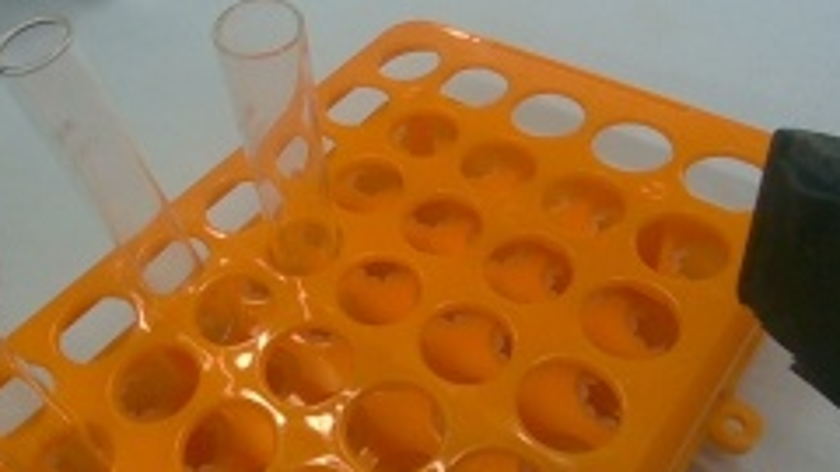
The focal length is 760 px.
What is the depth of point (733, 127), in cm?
17.7
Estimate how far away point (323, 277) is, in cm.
16.8
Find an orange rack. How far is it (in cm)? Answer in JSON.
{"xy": [428, 414], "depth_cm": 14.4}
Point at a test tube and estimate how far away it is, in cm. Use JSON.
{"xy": [292, 162], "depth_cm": 14.3}
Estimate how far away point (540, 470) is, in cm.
12.9
